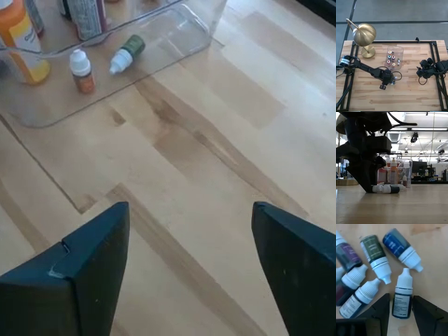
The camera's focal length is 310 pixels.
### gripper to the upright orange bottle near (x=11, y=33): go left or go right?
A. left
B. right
A

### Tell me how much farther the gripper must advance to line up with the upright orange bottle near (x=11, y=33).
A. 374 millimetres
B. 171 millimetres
B

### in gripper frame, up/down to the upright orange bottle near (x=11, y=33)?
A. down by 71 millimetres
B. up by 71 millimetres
B

